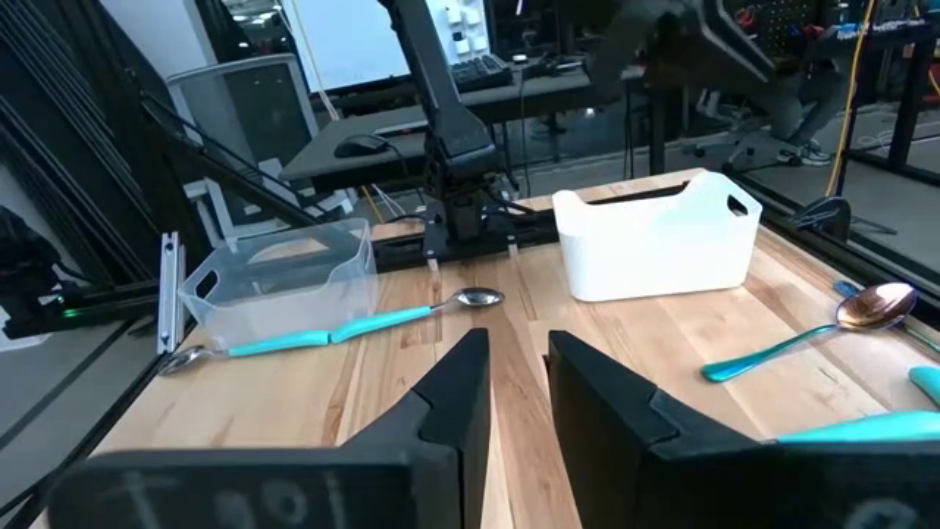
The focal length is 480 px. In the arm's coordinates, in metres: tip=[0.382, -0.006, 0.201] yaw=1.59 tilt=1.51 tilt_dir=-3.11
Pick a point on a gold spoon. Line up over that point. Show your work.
Gold spoon: at (873, 310)
Spot straight below the gripper: below the image
Gap right in the image ≈ 0.291 m
Gap up in the image ≈ 0.251 m
Image right, in the arm's axes = (cos(yaw), sin(yaw)) = (cos(1.59), sin(1.59)) = (-0.019, 1.000)
Image up, in the arm's axes = (-sin(yaw), cos(yaw)) = (-1.000, -0.019)
Move = gap right * image right + gap up * image up = 0.291 * (-0.019, 1.000) + 0.251 * (-1.000, -0.019) = (-0.257, 0.286) m
Goal = tip + move = (0.382, -0.006) + (-0.257, 0.286) = (0.125, 0.280) m
Length of the move = sqrt((-0.257)^2 + 0.286^2) = 0.385 m
Lined up already (within 0.02 m)? 0.385 >= 0.02, so no
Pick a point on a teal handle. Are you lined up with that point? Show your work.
Teal handle: at (720, 372)
Spot straight below the gripper: below the image
Gap right in the image ≈ 0.151 m
Gap up in the image ≈ 0.218 m
Image right, in the arm's axes = (cos(yaw), sin(yaw)) = (cos(1.59), sin(1.59)) = (-0.019, 1.000)
Image up, in the arm's axes = (-sin(yaw), cos(yaw)) = (-1.000, -0.019)
Move = gap right * image right + gap up * image up = 0.151 * (-0.019, 1.000) + 0.218 * (-1.000, -0.019) = (-0.221, 0.147) m
Goal = tip + move = (0.382, -0.006) + (-0.221, 0.147) = (0.161, 0.141) m
Length of the move = sqrt((-0.221)^2 + 0.147^2) = 0.265 m
Lined up (within 0.02 m)? 0.265 >= 0.02, so no
